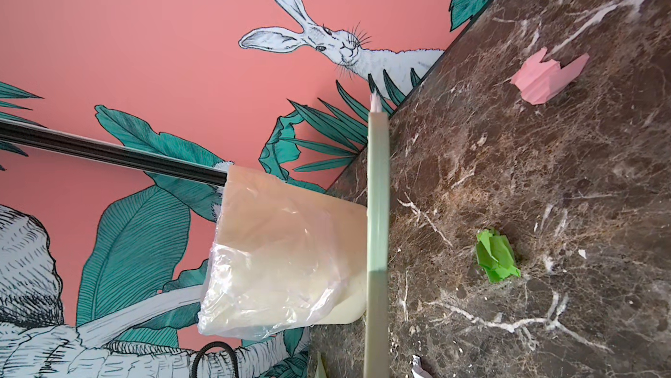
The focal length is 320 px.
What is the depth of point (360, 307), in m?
0.571
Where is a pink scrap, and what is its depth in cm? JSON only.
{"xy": [539, 78], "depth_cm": 31.5}
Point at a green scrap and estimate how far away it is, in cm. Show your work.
Pixel: (495, 252)
Edges: (485, 229), (503, 279)
Span in pixels = √((503 - 485)² + (279 - 229)²) = 53 px
True span ≈ 5.4 cm
Depth = focal length × true span / span in pixels = 320 × 5.4 / 53 = 32.6 cm
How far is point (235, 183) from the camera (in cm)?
47.8
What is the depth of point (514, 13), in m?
0.374
